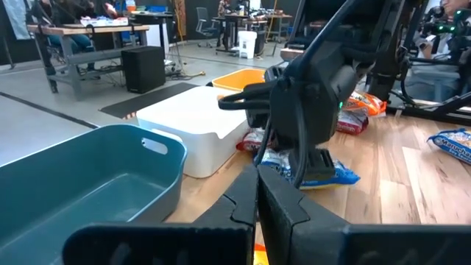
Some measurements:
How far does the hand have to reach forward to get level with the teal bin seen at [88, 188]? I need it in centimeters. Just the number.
17.6
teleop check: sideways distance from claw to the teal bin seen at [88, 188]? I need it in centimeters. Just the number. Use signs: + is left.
+21.0
